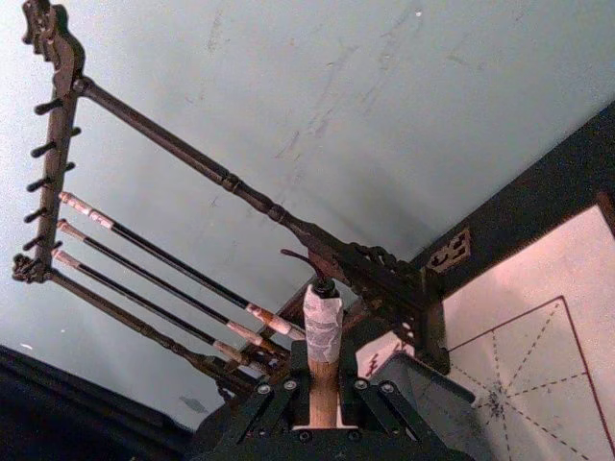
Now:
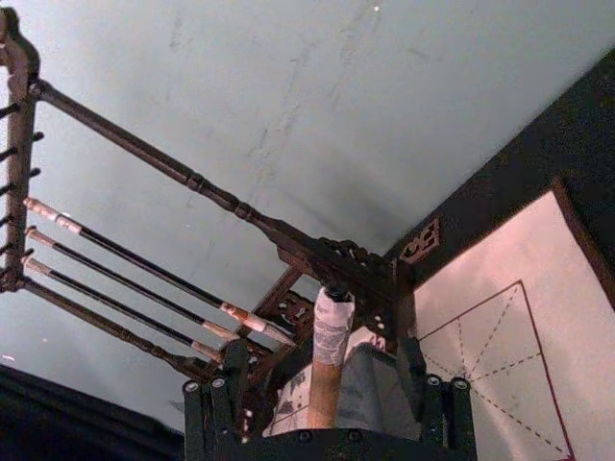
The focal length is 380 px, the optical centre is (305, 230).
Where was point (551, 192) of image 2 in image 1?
[596, 207]
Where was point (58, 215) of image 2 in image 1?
[91, 210]
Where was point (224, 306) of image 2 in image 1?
[249, 307]
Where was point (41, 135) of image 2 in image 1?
[79, 131]
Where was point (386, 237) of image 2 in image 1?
[413, 244]
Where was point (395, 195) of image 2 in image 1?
[424, 202]
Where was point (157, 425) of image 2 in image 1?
[166, 421]
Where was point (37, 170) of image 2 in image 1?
[73, 164]
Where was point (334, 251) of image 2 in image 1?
[364, 256]
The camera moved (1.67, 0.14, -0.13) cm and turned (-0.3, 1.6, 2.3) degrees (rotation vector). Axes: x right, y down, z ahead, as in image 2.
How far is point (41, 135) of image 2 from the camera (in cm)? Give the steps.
Same point in image 1: (79, 131)
Lens distortion: small
With the camera's turn undone = (79, 131) rotated by (0.3, -1.6, -2.3) degrees = (60, 137)
Parallax in x = 60 - 41 = 19 px
Pixels from centre = 60 - 305 = -245 px
Depth = (focal length * move right - pixels from centre * move ahead) / parallax = (380 * 1.67 - (-245) * (-0.13)) / 19 = (634.6 - 31.85) / 19 = 602.75 / 19 = 31.7 cm
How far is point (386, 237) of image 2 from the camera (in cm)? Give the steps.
Same point in image 1: (413, 244)
Lens distortion: small
With the camera's turn undone = (413, 244) rotated by (0.3, -1.6, -2.3) degrees = (402, 238)
Parallax in x = 402 - 386 = 16 px
Pixels from centre = 402 - 305 = 97 px
Depth = (focal length * move right - pixels from centre * move ahead) / parallax = (380 * 1.67 - 97 * (-0.13)) / 16 = (634.6 - (-12.61)) / 16 = 647.21 / 16 = 40.5 cm
